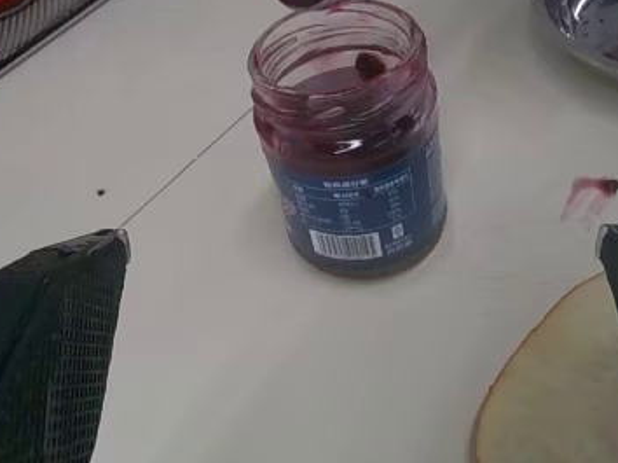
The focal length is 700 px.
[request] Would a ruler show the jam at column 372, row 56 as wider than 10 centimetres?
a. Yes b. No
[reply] b. No
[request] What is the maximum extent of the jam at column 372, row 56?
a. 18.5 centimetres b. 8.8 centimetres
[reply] b. 8.8 centimetres
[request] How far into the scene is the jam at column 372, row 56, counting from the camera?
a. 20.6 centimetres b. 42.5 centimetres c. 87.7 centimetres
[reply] a. 20.6 centimetres
